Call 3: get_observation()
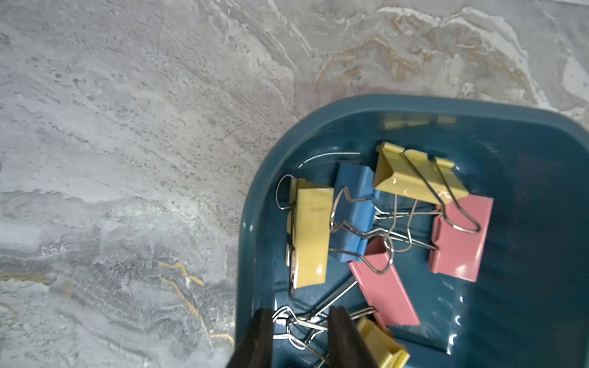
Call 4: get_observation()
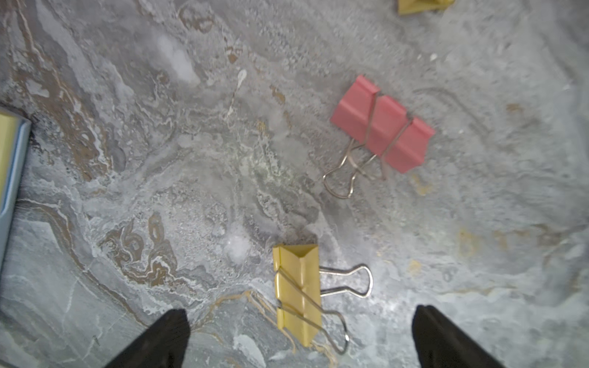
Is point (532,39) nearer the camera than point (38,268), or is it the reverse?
point (532,39)
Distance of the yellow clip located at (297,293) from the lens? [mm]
approximately 141 millimetres
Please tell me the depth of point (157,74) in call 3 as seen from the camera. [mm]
approximately 129 millimetres
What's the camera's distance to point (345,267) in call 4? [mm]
approximately 154 millimetres
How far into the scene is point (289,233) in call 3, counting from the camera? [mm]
approximately 136 millimetres
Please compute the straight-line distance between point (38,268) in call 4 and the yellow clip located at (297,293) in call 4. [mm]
approximately 183 millimetres
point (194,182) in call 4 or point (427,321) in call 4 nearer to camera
point (427,321) in call 4
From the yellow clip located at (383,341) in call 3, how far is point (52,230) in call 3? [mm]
approximately 192 millimetres
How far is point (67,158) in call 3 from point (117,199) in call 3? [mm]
approximately 30 millimetres
